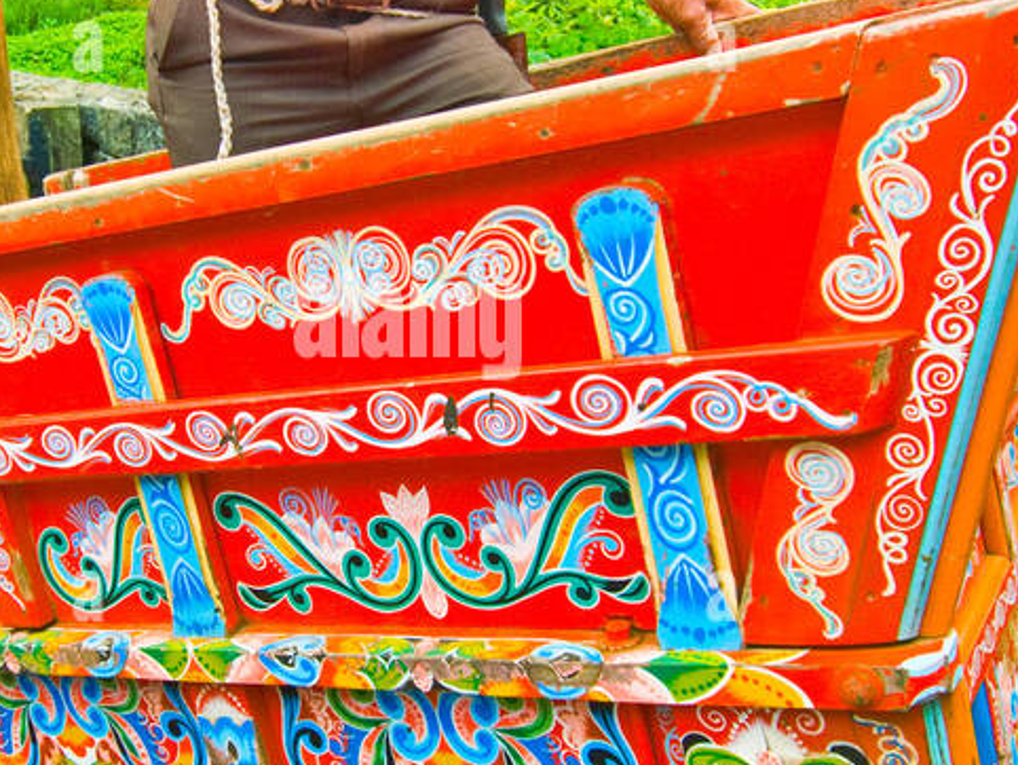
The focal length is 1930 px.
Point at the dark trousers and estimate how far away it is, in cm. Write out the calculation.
Location: (313, 62)
Endpoints: (146, 70), (510, 56)
Apparent size = sqrt((510 - 146)^2 + (70 - 56)^2) = 364 px
Physical size ≈ 36.6 cm
Depth = focal length * physical size / apparent size = 1930 * 36.6 / 364 = 194.1 cm
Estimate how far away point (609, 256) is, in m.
1.175
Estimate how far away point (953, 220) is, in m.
1.094
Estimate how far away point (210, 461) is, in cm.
131.9
